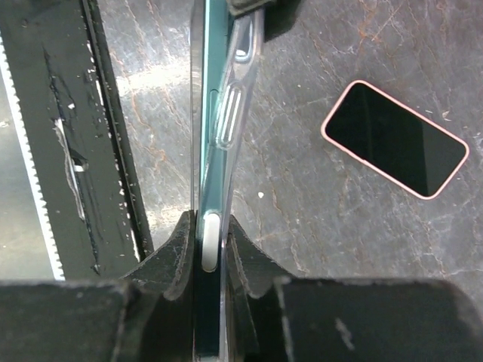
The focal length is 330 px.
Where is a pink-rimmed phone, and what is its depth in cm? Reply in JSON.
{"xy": [391, 139], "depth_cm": 36.3}
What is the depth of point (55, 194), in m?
0.433
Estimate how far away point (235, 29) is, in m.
0.101
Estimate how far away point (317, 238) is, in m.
0.399
